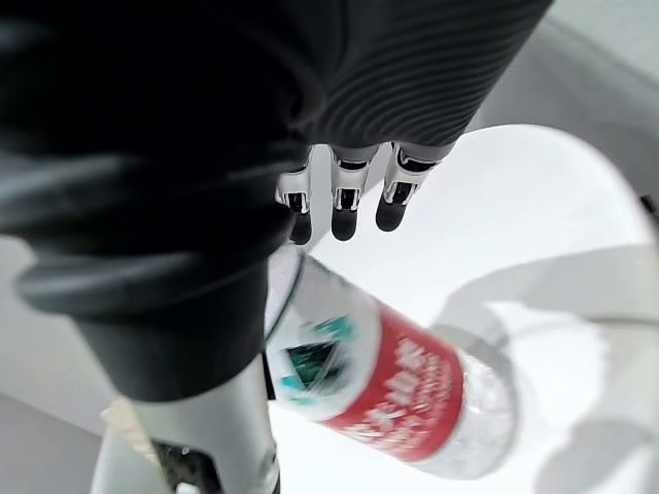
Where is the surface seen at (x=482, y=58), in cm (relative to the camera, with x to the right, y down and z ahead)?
(3.2, -3.9, 6.1)

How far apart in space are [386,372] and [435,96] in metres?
0.102

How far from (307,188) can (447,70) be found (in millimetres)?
79

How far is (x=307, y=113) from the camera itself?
62 mm

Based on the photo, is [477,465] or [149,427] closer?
[149,427]

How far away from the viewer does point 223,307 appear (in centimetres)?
6.1

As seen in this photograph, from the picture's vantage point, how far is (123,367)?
0.062 meters

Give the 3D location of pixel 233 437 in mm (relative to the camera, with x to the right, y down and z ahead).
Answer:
(-20, 41, 72)

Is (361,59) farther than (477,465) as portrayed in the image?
No

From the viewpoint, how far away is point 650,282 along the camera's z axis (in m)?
0.168

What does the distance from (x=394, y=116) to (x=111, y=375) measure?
0.085 m

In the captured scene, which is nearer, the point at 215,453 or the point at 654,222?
the point at 215,453

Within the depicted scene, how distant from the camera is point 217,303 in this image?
0.060 m

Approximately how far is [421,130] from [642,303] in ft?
0.591

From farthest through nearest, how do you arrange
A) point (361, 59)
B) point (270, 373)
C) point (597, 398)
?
1. point (597, 398)
2. point (270, 373)
3. point (361, 59)

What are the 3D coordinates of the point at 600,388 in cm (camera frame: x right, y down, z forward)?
(14.7, 6.8, 16.2)

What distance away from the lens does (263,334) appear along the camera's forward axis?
0.245ft

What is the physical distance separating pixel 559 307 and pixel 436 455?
0.383ft

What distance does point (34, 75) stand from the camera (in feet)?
0.123

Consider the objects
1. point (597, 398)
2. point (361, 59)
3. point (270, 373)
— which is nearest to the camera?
point (361, 59)

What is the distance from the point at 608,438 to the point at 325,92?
20.5cm

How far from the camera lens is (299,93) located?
5.6cm

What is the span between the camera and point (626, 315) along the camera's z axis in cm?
16.9
